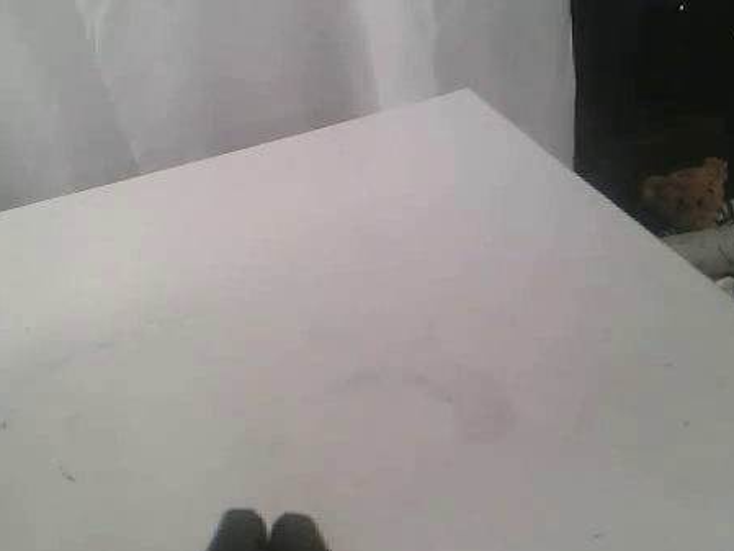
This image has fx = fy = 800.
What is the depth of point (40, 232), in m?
0.639
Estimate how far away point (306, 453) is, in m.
0.377
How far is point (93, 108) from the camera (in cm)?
73.0
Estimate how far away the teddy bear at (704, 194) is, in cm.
143.5
